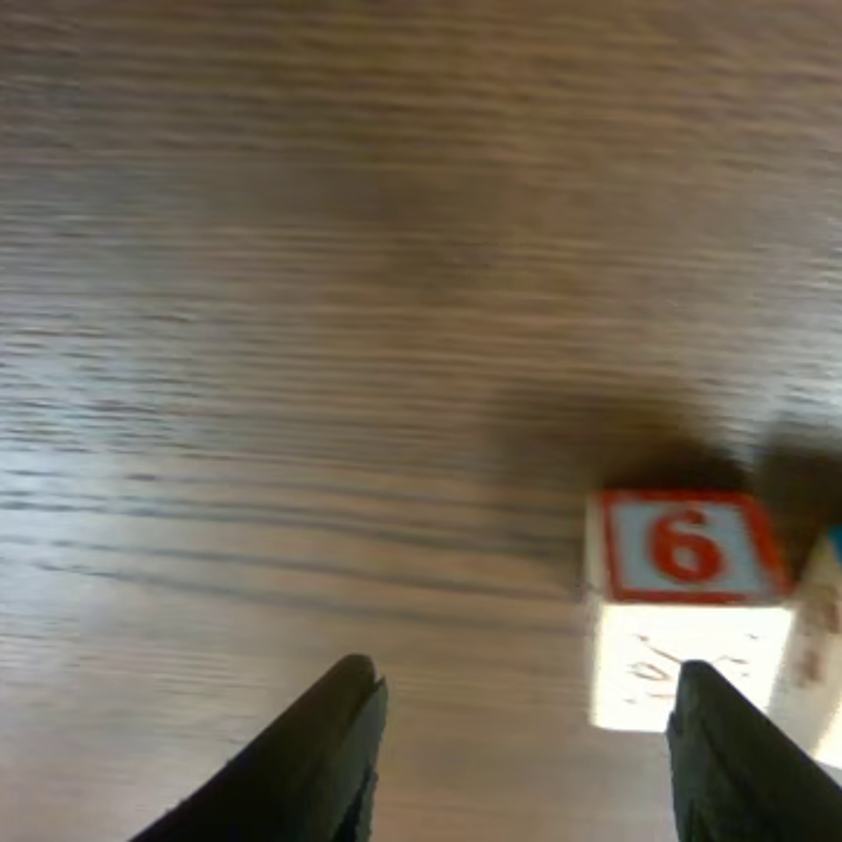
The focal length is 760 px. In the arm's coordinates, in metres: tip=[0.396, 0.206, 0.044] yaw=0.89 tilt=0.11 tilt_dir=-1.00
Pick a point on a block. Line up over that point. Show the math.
Block: pixel (686, 571)
Going straight down, the gripper lands at: (532, 469)
Offset right in the picture ≈ 0.026 m
Offset up in the picture ≈ -0.005 m
Picture right, in the arm's axes = (cos(yaw), sin(yaw)) = (cos(0.89), sin(0.89)) = (0.629, 0.777)
Picture up, in the arm's axes = (-sin(yaw), cos(yaw)) = (-0.777, 0.629)
Move = offset right · picture right + offset up · picture up = 0.026 · (0.629, 0.777) + (-0.005) · (-0.777, 0.629) = (0.020, 0.017) m
Target = tip + move = (0.396, 0.206) + (0.020, 0.017) = (0.416, 0.223) m
Length of the move = √(0.020² + 0.017²) = 0.026 m
Lined up to begin with (within 0.02 m)? 0.026 ≥ 0.02, so no
